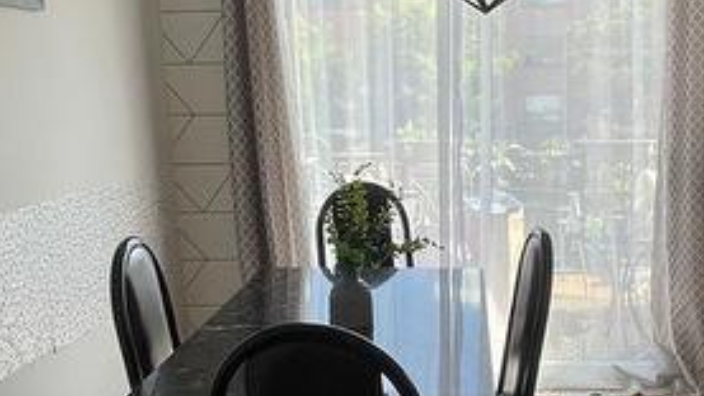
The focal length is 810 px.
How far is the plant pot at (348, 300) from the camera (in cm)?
233.8
